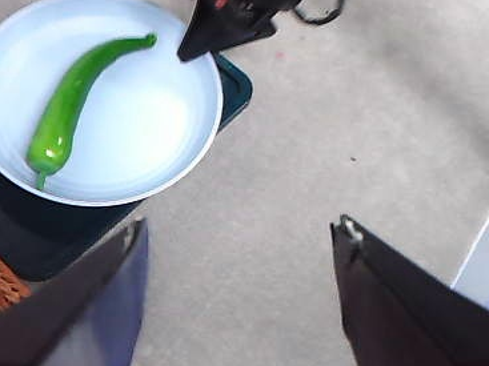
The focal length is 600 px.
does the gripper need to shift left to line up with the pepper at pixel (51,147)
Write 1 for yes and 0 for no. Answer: 1
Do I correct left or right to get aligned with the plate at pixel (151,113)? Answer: I'm going with left.
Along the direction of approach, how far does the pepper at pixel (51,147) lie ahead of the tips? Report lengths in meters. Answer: 0.316 meters in the pointing direction.
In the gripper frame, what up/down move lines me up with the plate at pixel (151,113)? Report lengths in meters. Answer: For the arm to point straight at the plate at pixel (151,113), its up/down shift in the gripper's frame is 0.116 meters down.
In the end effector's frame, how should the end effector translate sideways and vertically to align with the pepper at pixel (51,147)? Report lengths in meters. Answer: Go 0.149 meters to the left and 0.116 meters down.
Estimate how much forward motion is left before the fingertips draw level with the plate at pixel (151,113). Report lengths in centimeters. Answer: Looks like 39.2 centimeters.
